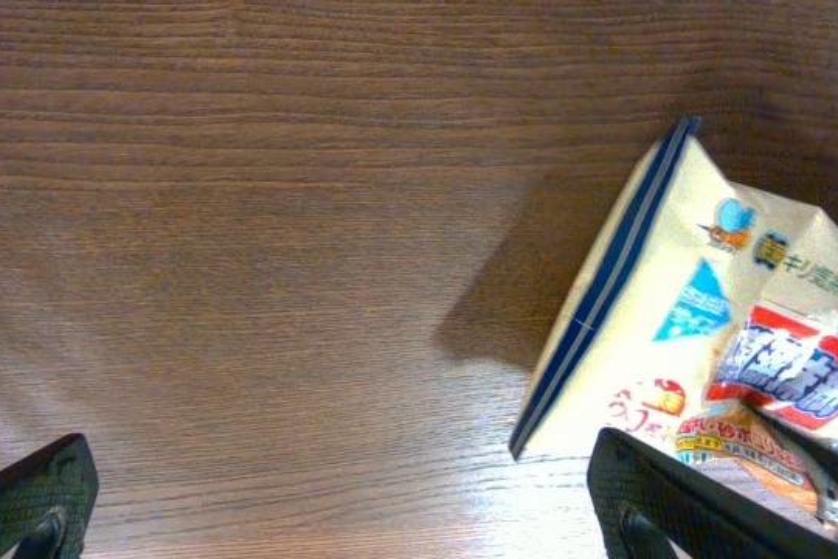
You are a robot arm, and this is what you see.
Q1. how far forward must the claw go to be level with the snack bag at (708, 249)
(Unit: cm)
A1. 9.8 centimetres

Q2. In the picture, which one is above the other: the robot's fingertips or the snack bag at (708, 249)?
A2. The snack bag at (708, 249)

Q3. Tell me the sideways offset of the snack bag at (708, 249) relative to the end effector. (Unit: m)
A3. Right: 0.133 metres

